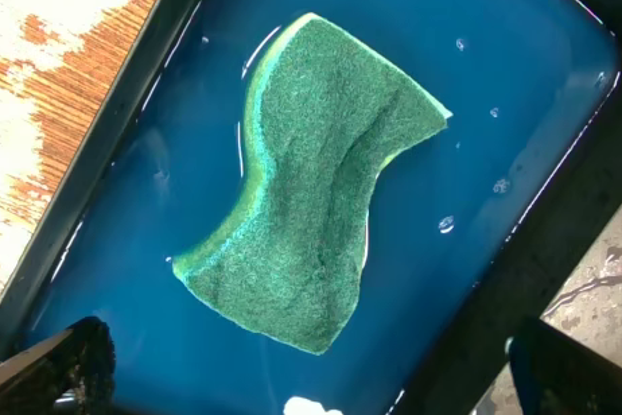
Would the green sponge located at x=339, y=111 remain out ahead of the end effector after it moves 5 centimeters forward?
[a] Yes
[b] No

a

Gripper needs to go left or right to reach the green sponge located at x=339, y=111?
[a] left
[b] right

b

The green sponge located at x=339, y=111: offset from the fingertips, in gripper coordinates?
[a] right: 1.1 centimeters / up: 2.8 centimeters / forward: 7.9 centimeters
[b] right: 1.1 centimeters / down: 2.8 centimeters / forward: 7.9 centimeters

a

